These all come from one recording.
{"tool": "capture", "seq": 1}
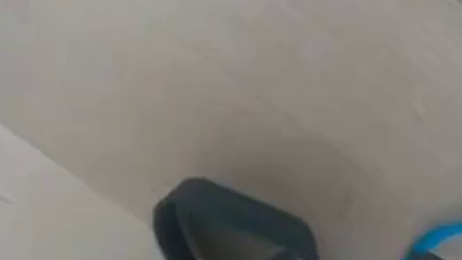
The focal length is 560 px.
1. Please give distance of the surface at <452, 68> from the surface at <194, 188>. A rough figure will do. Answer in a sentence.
The 3D distance between the surface at <452, 68> and the surface at <194, 188> comes to 71 millimetres.
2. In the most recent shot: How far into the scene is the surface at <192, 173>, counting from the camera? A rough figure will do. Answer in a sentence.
The camera sees the surface at <192, 173> at a depth of 147 millimetres.
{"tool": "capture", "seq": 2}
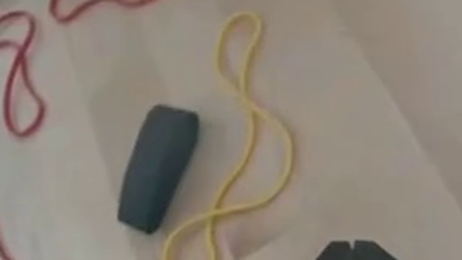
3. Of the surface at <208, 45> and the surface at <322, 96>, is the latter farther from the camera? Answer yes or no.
No
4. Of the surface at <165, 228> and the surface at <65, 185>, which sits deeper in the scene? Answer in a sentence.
Between the surface at <65, 185> and the surface at <165, 228>, the one that lies farther from the camera is the surface at <65, 185>.
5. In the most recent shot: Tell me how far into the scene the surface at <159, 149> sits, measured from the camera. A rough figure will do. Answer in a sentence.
The z-distance from the camera to the surface at <159, 149> is 261 millimetres.
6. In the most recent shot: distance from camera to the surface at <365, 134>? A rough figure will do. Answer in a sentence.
The surface at <365, 134> sits 233 millimetres from the camera.
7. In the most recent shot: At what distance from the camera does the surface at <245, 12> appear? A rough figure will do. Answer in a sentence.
Relative to the camera, the surface at <245, 12> sits at a depth of 288 millimetres.
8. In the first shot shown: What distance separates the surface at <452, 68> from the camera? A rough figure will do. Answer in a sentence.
Relative to the camera, the surface at <452, 68> sits at a depth of 131 millimetres.
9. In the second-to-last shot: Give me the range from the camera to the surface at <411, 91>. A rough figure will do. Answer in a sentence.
Seen from the camera, the surface at <411, 91> lies at a depth of 133 millimetres.
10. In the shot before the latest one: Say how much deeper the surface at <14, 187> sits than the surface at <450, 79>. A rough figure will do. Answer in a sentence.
The range offset of the surface at <14, 187> beyond the surface at <450, 79> is 25 millimetres.
